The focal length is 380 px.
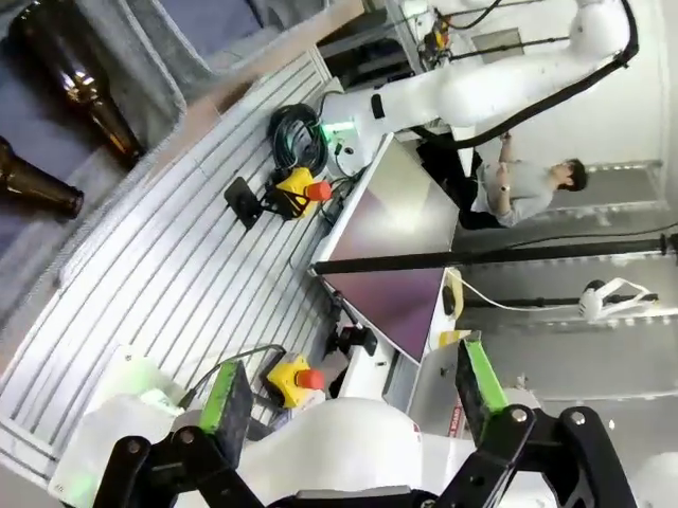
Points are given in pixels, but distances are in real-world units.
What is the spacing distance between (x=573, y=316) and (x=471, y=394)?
2.964 m

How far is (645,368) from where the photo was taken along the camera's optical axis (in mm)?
1940

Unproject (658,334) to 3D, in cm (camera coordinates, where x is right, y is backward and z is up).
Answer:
(226.2, -202.2, -53.3)

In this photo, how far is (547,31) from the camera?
7.744 ft

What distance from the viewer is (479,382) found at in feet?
0.369

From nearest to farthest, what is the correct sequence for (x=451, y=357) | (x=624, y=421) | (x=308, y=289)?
(x=308, y=289)
(x=451, y=357)
(x=624, y=421)

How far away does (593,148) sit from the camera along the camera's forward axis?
3202 millimetres

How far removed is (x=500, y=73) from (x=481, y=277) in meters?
2.714

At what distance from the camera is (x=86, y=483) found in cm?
35.9

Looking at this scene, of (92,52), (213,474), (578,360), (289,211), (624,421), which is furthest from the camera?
(578,360)

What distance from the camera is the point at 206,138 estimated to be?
0.595m

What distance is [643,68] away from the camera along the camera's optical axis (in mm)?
2374

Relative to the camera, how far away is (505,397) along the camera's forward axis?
4.29 inches

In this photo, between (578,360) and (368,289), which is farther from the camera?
(578,360)

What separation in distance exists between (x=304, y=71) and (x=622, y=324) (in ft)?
8.891

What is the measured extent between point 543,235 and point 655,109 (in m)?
1.796

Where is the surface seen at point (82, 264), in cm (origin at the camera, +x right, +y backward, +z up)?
(-32.9, -41.2, -0.5)

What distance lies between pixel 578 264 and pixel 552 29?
6.429ft

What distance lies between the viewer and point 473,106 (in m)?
0.695

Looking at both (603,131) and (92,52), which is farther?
(603,131)

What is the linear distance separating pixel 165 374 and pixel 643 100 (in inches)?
162.07

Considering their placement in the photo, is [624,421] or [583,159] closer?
[624,421]

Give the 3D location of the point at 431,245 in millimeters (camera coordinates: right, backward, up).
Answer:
(261, -1082, 44)
